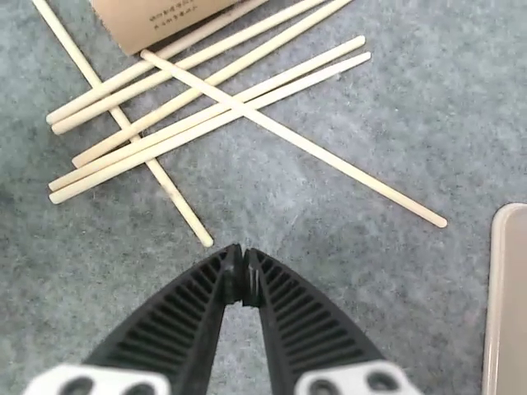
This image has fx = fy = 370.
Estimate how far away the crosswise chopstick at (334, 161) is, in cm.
20.7
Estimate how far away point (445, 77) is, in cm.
23.7
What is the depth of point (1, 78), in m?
0.19
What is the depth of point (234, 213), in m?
0.20
